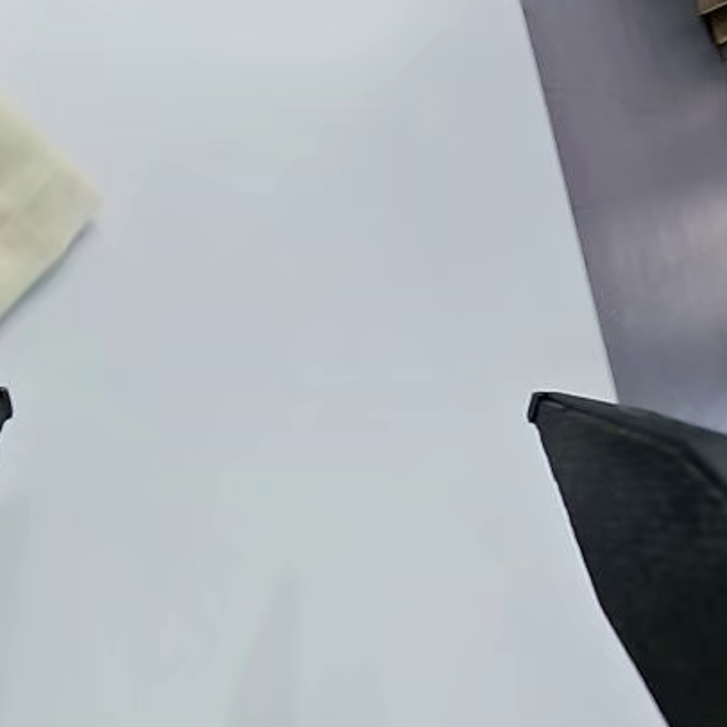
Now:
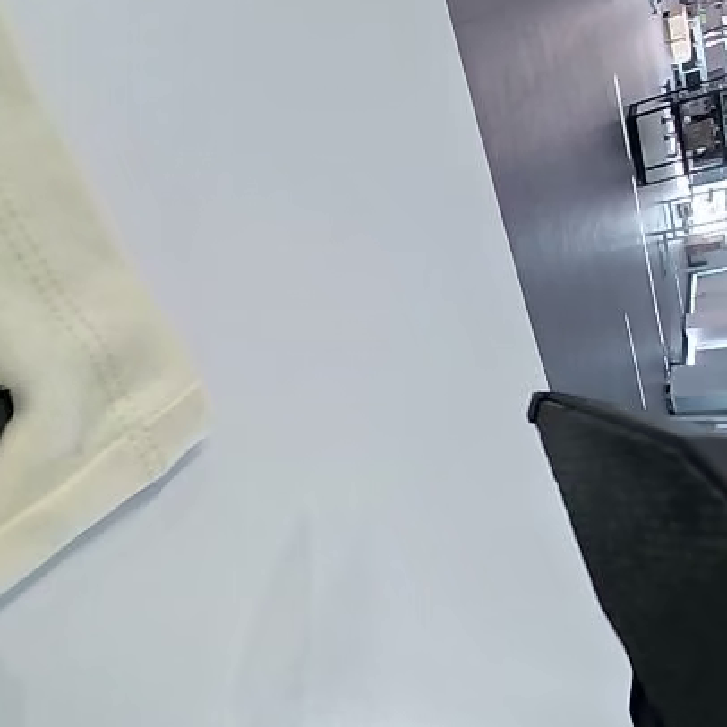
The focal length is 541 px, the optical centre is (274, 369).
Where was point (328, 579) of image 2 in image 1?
[406, 641]
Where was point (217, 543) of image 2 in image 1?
[324, 569]
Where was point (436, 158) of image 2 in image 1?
[543, 317]
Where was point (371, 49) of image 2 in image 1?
[494, 231]
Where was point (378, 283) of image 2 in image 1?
[480, 407]
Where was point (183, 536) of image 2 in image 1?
[301, 552]
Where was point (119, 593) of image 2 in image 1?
[254, 574]
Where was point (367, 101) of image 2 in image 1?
[486, 267]
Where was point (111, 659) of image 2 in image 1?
[240, 622]
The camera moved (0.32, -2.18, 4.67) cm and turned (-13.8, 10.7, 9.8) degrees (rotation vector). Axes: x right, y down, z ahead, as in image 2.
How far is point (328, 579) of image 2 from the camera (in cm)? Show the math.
In image 1: (406, 641)
Lens distortion: small
With the camera's turn undone = (406, 641) rotated by (13.8, -10.7, -9.8) degrees = (325, 473)
Parallax in y = 473 − 579 = -106 px
Pixels from centre = 473 − 369 = 104 px
Depth = (focal length × move down − pixels from centre × move ahead) ÷ parallax = (541 × (-2.18) − 104 × 4.67) ÷ (-106) = (-1179.38 − 485.68) ÷ (-106) = -1665.06 ÷ (-106) = 15.7 cm
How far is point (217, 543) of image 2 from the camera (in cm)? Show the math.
In image 1: (324, 569)
Lens distortion: small
With the camera's turn undone = (324, 569) rotated by (13.8, -10.7, -9.8) degrees = (243, 428)
Parallax in y = 428 − 543 = -115 px
Pixels from centre = 428 − 369 = 59 px
Depth = (focal length × move down − pixels from centre × move ahead) ÷ parallax = (541 × (-2.18) − 59 × 4.67) ÷ (-115) = (-1179.38 − 275.53) ÷ (-115) = -1454.91 ÷ (-115) = 12.7 cm
